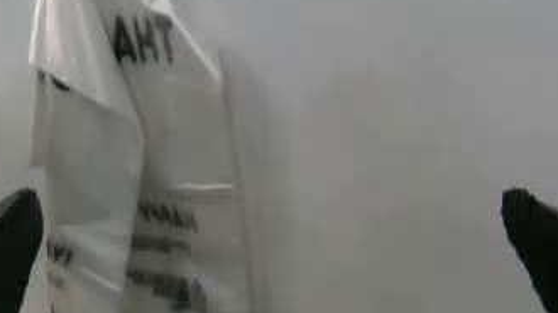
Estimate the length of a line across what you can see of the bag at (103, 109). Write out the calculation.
Real span ≈ 18.3 cm
Edges: (36, 117), (224, 96)
Apparent span = √((224 − 36)² + (117 − 96)²) = 189 px
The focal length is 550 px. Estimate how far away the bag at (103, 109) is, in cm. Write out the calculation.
Distance from the camera = focal length × real span / apparent span = 550 × 18.3 / 189 = 53.3 cm
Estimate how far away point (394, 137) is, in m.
0.45
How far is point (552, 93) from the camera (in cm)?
39.7
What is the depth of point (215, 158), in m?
0.51
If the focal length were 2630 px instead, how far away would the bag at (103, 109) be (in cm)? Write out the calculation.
Distance from the camera = focal length × real span / apparent span = 2630 × 18.3 / 189 = 254.7 cm
